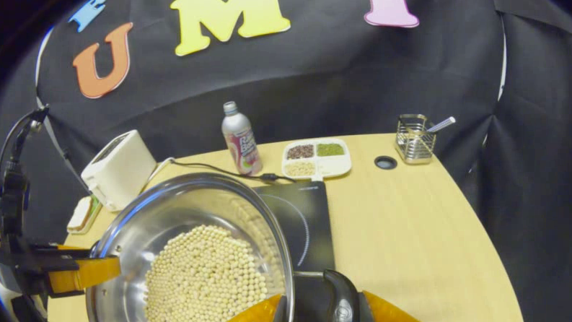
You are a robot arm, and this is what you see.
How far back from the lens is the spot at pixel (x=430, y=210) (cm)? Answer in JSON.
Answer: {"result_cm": 35.9}
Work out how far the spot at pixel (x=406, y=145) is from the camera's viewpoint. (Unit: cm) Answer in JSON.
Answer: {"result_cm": 47.0}
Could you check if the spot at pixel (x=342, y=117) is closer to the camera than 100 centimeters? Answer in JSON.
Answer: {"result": true}
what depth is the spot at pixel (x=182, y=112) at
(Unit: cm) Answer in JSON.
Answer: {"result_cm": 73.0}
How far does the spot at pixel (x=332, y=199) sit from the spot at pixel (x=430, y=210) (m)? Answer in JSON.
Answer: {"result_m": 0.190}
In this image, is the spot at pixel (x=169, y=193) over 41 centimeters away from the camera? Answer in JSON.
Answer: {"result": false}
